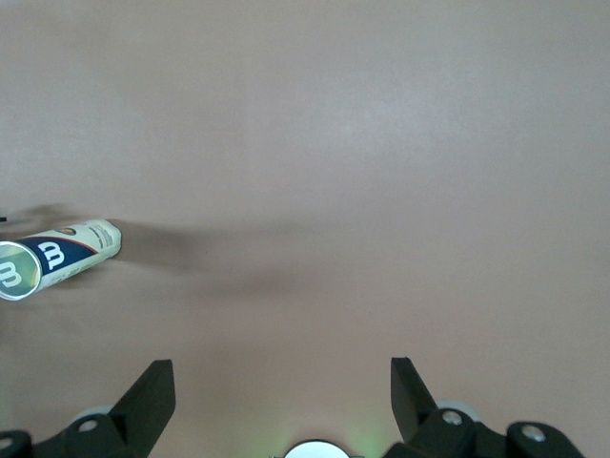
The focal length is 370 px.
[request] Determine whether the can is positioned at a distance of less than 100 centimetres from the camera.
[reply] Yes.
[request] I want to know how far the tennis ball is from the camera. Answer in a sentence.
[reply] No tennis ball in view, so I can't say.
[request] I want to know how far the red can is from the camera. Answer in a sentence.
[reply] I can't tell, because I don't see any red can.
